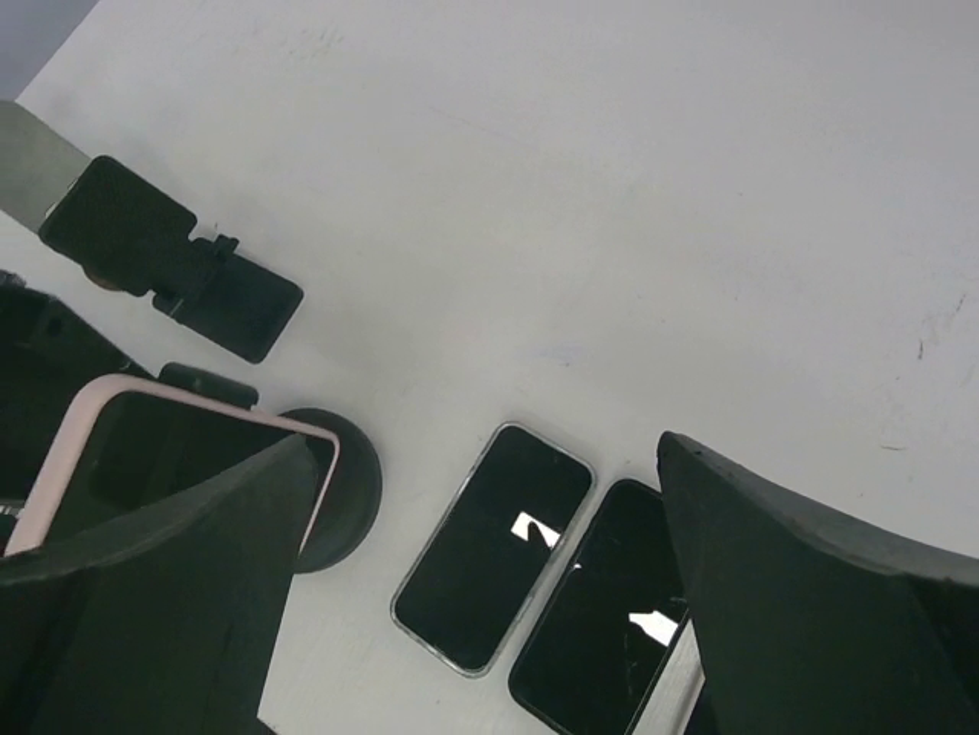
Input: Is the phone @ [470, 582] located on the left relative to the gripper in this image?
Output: Yes
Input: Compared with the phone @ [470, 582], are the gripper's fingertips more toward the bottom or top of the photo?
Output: The gripper's fingertips are nearer the top of the photo than the phone @ [470, 582].
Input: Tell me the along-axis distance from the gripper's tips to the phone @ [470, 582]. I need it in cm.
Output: Around 5.6 centimetres to go.
